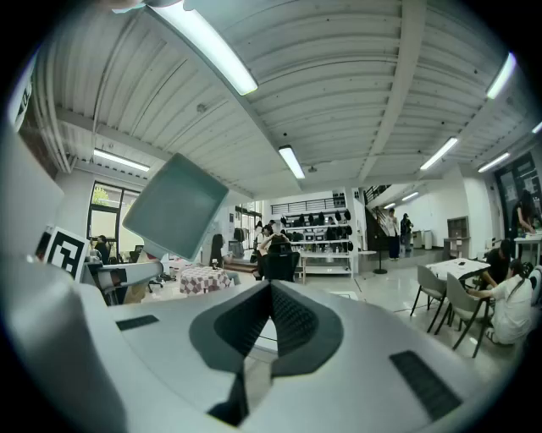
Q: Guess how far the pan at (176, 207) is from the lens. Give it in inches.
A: 9.2 in
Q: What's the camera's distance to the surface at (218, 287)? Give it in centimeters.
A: 152.6 cm
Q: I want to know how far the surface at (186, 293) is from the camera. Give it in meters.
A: 1.361 m
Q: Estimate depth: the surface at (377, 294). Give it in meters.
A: 1.799 m
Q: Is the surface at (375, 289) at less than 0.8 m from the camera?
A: No
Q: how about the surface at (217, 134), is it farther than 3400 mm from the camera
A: No
